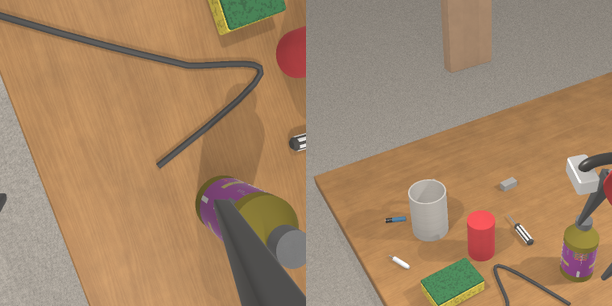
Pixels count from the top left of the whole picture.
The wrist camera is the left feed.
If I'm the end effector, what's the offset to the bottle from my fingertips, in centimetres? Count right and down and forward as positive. (+11.1, +9.4, +12.3)
